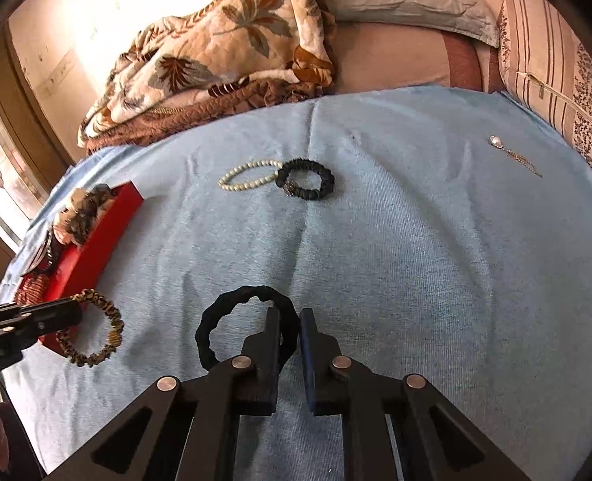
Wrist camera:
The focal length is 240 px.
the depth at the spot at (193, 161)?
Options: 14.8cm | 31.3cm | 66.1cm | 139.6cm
31.3cm
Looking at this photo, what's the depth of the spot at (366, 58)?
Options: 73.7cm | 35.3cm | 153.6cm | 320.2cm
35.3cm
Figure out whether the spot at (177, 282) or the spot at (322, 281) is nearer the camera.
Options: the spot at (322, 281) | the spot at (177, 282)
the spot at (322, 281)
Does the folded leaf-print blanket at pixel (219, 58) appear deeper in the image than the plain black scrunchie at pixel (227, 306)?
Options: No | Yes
Yes
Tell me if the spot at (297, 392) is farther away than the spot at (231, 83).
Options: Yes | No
No
